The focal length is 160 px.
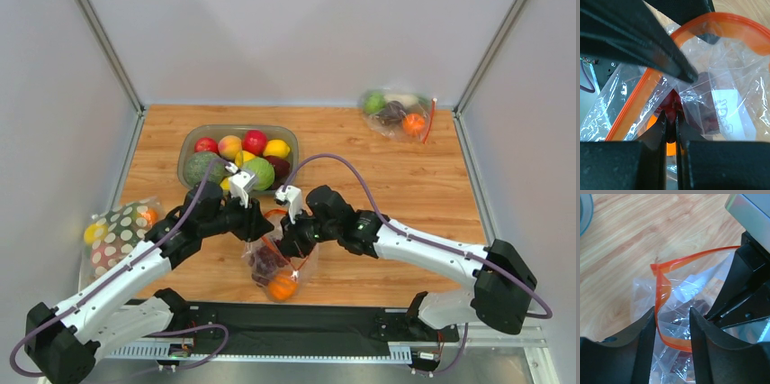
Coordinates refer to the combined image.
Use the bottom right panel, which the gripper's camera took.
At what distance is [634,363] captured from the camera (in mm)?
63

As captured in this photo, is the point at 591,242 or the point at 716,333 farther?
the point at 591,242

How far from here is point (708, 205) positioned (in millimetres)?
426

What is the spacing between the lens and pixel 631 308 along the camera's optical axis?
300 millimetres

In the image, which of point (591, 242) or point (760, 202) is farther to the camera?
point (591, 242)

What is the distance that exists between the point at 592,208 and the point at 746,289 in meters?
0.240

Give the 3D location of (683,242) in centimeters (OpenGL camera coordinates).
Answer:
(2.1, 11.1, -37.3)

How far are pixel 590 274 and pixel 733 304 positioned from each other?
254 mm

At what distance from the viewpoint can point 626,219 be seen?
32.7 cm

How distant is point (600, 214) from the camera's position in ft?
1.005

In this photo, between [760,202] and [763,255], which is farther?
[763,255]

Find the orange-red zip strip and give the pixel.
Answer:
[663, 289]

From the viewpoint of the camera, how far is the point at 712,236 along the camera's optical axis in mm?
414

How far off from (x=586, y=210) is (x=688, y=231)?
0.762 feet

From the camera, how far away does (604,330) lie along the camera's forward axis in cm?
27.5

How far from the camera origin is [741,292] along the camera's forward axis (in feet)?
0.436

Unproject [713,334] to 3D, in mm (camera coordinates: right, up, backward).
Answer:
(21, -25, -84)

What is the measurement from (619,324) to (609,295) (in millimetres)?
58
